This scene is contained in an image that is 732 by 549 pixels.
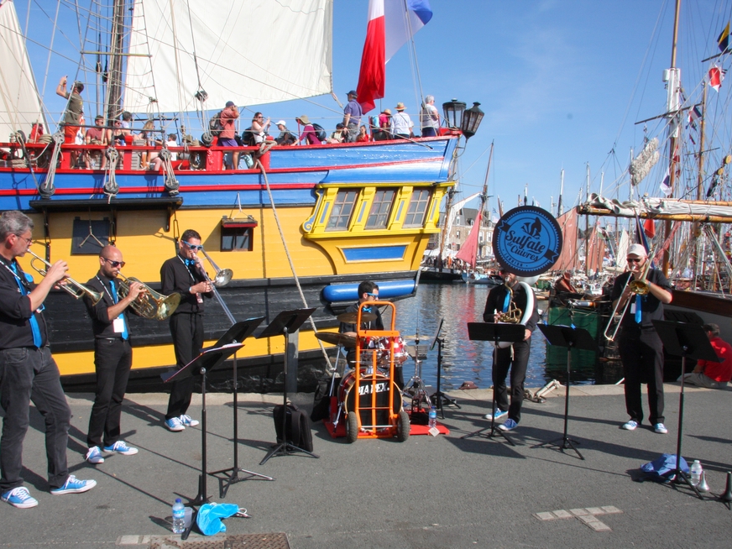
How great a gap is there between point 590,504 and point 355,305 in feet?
9.95

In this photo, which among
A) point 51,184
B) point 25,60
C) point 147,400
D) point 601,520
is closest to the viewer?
point 601,520

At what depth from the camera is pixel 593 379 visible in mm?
17452

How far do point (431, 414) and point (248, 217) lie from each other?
4.90 metres

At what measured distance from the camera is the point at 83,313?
8.93 metres

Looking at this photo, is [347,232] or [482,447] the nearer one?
[482,447]

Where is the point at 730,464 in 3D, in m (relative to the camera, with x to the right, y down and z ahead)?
(3.46, 1.80, 5.55)

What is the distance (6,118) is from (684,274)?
4116cm

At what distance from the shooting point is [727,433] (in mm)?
6564

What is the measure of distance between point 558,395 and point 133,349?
6.58m

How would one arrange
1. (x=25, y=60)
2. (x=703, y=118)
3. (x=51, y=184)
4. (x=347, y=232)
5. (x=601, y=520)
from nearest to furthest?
1. (x=601, y=520)
2. (x=51, y=184)
3. (x=347, y=232)
4. (x=25, y=60)
5. (x=703, y=118)

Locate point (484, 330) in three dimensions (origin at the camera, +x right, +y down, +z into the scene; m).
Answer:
(1.19, 0.56, 5.82)

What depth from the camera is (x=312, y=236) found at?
9920 mm

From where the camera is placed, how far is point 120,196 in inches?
353

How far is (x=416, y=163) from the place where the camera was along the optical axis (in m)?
10.6

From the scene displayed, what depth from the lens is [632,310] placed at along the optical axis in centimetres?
654

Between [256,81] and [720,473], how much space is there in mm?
13254

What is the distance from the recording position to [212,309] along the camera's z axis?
31.5ft

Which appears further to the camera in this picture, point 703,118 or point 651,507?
point 703,118

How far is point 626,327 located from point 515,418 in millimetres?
1656

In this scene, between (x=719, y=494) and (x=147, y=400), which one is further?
(x=147, y=400)

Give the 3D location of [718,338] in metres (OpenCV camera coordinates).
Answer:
(6.20, 1.13, 10.30)

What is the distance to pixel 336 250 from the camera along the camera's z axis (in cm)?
1018
